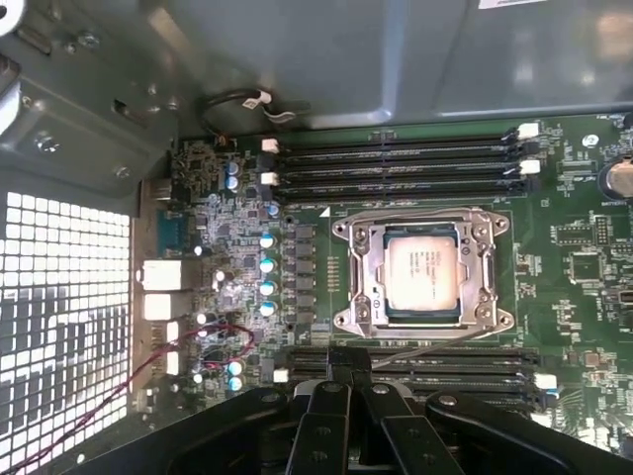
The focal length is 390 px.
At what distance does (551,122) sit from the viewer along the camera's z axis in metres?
0.23

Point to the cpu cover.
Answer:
(480, 237)

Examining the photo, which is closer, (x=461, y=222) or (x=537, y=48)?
(x=537, y=48)

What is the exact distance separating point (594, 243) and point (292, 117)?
0.617 ft

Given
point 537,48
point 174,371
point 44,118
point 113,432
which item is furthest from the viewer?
point 174,371

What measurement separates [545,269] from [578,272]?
0.02 m

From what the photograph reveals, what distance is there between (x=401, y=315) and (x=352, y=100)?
0.12 meters

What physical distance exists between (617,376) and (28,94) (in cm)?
30.0

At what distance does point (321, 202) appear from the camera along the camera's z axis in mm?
242

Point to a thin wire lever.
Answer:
(416,351)

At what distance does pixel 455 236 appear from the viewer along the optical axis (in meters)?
0.22

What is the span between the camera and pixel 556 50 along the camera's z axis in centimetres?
16.3

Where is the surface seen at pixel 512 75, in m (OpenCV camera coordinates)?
(0.093, -0.079, 0.183)

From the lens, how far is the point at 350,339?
9.25 inches

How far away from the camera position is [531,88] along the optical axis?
0.20 meters

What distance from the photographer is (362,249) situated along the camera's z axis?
0.763 ft

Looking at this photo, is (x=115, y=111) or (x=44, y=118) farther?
(x=115, y=111)

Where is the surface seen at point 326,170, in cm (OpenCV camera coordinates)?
(0.6, -4.4, 24.2)

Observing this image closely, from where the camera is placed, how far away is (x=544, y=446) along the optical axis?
0.08 meters
